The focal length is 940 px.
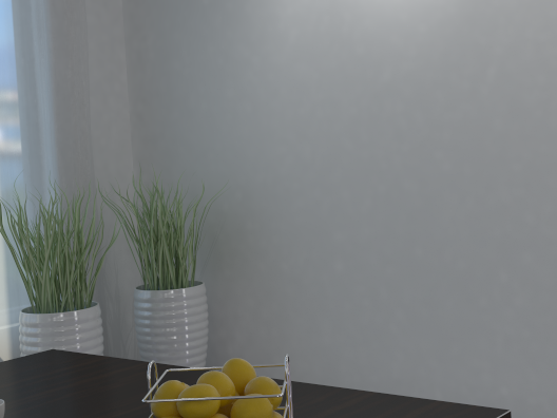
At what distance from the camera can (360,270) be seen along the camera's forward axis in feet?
15.3

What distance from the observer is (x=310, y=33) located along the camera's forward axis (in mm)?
4729

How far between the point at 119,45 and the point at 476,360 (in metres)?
2.79

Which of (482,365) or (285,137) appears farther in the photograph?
(285,137)

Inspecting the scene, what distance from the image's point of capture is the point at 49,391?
2.00 meters

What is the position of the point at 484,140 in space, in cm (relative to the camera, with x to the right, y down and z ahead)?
(92, -30, 419)

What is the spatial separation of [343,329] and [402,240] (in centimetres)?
59

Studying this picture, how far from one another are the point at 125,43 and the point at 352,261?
6.63ft

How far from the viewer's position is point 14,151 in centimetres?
493

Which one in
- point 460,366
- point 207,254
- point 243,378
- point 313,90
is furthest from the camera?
point 207,254

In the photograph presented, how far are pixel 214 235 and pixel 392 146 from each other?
1.28m

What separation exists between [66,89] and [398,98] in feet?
6.22

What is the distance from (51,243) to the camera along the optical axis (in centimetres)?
429

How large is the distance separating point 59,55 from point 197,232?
4.16 feet

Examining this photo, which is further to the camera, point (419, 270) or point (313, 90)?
point (313, 90)

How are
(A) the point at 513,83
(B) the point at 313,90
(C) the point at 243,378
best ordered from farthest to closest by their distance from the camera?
(B) the point at 313,90, (A) the point at 513,83, (C) the point at 243,378

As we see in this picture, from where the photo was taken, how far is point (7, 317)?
4827mm

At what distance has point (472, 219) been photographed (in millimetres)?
4266

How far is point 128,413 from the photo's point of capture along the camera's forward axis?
5.88 ft

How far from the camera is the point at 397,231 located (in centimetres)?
452

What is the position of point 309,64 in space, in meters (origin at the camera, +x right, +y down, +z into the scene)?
(0.16, -0.74, 4.75)

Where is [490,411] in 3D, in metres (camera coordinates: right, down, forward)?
(0.37, 0.35, 1.66)

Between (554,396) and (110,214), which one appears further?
(110,214)
